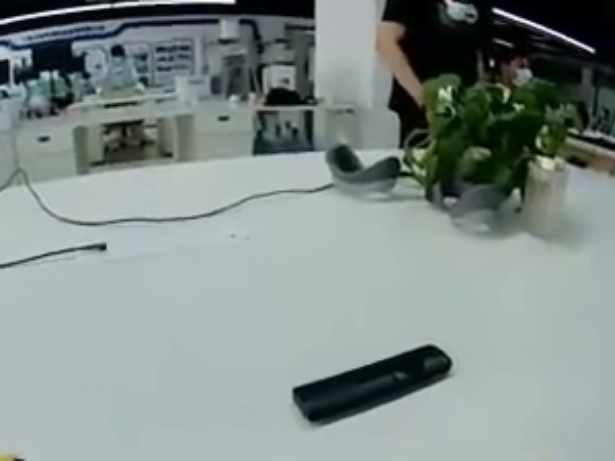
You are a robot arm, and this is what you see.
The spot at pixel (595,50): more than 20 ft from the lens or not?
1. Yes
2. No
2.

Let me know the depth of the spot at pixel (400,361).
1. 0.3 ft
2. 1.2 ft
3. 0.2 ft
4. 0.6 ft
2.

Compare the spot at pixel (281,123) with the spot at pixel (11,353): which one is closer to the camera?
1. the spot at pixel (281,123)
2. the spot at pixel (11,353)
2.

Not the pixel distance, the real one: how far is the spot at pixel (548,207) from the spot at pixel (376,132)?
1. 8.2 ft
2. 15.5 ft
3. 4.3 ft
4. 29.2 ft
1.

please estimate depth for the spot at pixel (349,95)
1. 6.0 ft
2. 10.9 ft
2.

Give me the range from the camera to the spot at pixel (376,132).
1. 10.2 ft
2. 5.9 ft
1.

